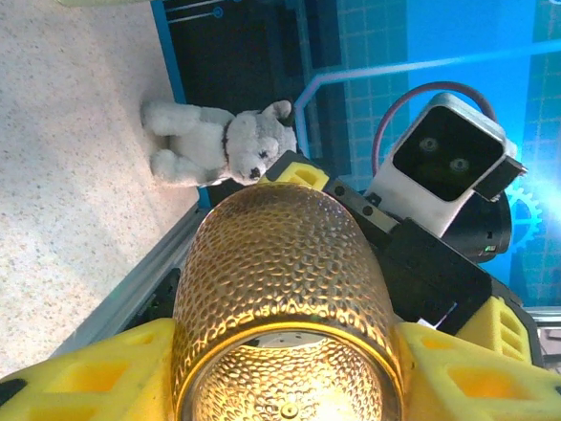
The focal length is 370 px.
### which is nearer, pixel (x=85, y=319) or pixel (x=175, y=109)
Pixel (x=85, y=319).

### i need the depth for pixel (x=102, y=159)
Roughly 45.8 cm.

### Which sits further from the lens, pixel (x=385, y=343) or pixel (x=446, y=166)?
Pixel (x=446, y=166).

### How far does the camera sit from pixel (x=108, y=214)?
Roughly 46.1 cm.

